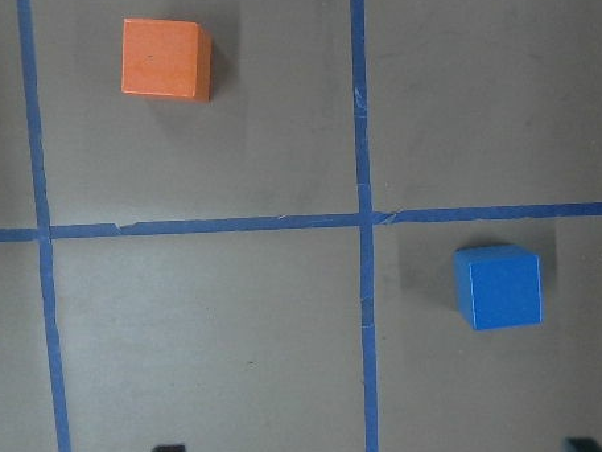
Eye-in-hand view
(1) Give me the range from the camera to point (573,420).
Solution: About 476 millimetres.
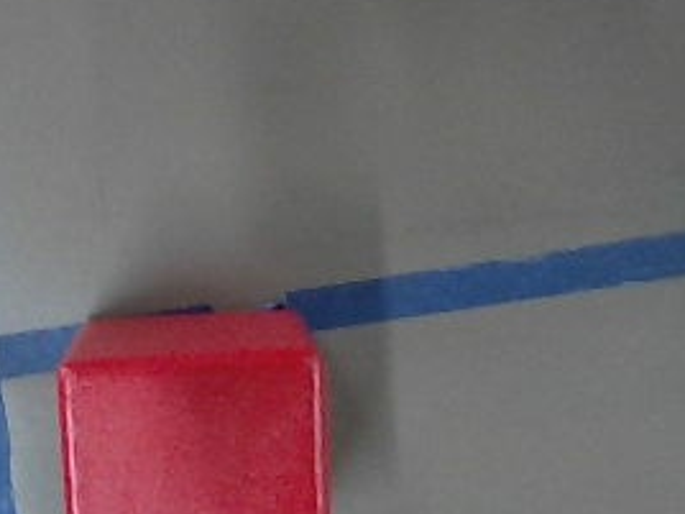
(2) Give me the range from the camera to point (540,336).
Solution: About 269 millimetres.
